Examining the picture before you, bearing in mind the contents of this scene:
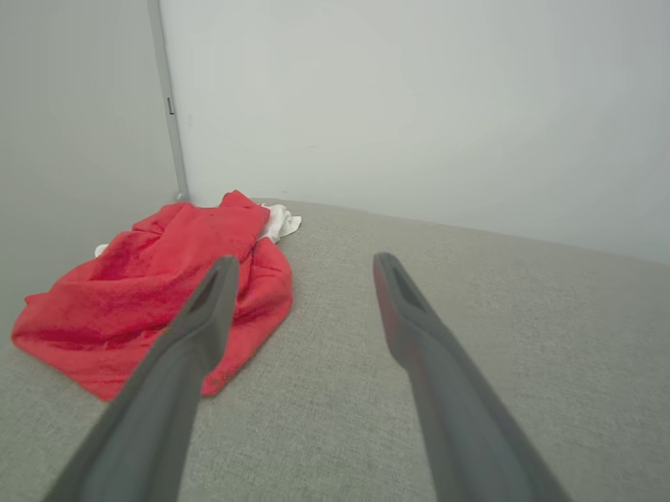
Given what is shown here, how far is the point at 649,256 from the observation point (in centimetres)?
61.7

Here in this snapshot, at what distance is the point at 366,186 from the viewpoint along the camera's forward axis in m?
0.718

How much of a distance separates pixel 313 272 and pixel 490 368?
188 millimetres

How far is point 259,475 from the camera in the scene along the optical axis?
0.666 feet

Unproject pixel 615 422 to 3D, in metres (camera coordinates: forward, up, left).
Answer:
(0.232, -0.117, -0.190)

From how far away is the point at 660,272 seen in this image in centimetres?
41.1

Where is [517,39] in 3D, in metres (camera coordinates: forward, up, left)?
(0.527, 0.336, -0.289)

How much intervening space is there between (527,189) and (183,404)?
2.274 feet

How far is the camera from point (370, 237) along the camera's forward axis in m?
0.449

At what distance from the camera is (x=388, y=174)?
2.272ft

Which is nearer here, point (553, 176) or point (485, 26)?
point (485, 26)

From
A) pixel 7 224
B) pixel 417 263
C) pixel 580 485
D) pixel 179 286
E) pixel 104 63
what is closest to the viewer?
pixel 580 485

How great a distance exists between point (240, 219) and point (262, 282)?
0.104m

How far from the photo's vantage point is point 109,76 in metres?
0.590

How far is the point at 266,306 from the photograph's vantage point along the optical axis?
0.949 ft

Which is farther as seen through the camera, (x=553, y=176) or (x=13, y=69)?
(x=553, y=176)

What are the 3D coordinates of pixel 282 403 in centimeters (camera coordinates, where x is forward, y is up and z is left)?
(23.9, -10.6, 3.7)

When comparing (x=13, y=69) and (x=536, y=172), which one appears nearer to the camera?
(x=13, y=69)

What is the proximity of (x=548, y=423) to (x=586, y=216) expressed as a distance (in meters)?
0.528

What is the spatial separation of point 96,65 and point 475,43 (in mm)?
653

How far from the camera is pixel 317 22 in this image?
59.8 cm

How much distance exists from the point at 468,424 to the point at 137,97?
2.669 feet

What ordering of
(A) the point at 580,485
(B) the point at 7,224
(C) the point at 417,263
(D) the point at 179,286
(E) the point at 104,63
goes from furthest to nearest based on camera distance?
(E) the point at 104,63, (B) the point at 7,224, (C) the point at 417,263, (D) the point at 179,286, (A) the point at 580,485
